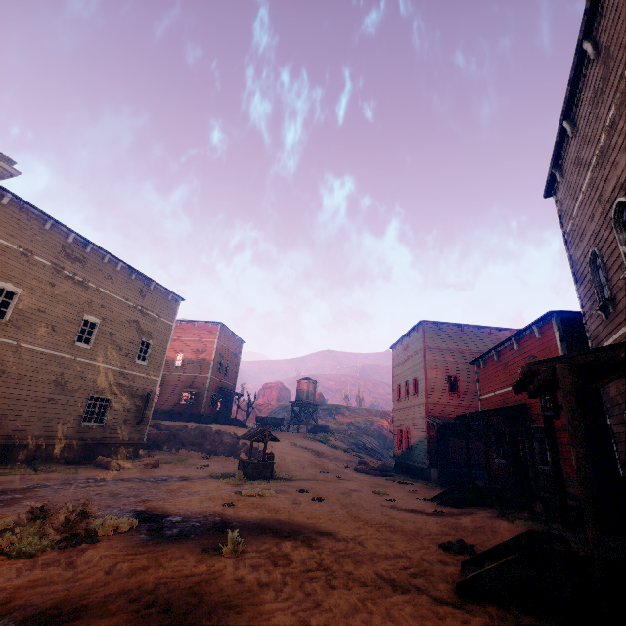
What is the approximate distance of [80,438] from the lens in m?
16.5

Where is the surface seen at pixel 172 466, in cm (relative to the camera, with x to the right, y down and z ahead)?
(-793, 865, 1769)

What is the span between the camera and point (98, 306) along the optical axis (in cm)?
1764

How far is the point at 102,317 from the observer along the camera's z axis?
17828mm

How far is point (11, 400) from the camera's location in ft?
44.9

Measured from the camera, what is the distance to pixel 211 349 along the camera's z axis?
35.3 m

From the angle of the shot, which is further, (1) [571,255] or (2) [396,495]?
(2) [396,495]

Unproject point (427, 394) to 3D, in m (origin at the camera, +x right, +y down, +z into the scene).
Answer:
(8.12, 5.77, 22.12)

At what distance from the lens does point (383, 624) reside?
4156 mm

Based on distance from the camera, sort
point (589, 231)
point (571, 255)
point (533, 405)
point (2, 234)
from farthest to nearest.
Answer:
point (2, 234), point (533, 405), point (571, 255), point (589, 231)

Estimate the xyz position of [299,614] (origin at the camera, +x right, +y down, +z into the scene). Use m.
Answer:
(-0.18, 4.05, 4.20)

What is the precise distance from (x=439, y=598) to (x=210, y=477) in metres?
12.5

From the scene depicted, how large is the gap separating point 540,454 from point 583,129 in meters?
11.1

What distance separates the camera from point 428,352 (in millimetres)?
23250

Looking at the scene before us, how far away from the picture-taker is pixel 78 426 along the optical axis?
645 inches

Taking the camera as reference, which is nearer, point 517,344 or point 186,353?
point 517,344

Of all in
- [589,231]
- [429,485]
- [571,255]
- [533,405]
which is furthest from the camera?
[429,485]

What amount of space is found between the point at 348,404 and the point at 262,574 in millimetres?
67234

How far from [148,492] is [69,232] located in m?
13.6

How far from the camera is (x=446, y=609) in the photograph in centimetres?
463

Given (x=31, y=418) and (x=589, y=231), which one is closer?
(x=589, y=231)

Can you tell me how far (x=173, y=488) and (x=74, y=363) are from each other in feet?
30.7

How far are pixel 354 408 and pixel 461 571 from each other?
52.8m
